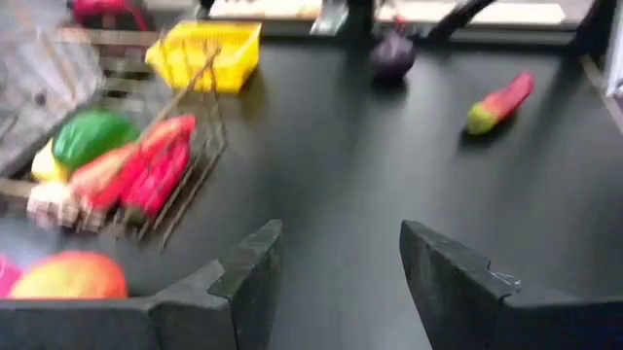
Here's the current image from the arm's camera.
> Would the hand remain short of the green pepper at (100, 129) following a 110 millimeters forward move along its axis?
yes
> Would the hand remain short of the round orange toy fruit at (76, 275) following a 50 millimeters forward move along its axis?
yes
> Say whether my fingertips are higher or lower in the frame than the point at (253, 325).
higher
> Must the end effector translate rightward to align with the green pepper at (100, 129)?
no
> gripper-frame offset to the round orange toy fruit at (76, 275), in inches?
7.4 inches left, then 3.7 inches down, then 3.8 inches forward
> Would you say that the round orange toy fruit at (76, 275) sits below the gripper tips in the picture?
yes
